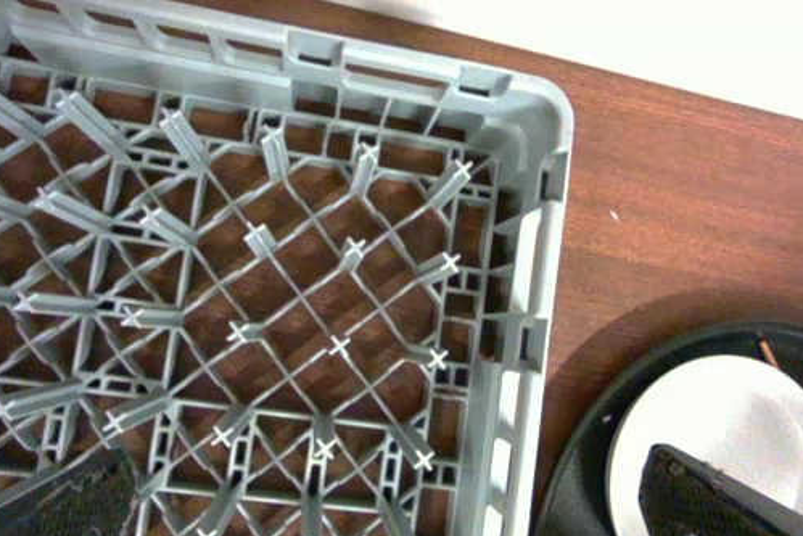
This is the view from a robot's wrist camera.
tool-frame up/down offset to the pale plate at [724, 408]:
7.1in down.
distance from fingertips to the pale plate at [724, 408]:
15.5in.
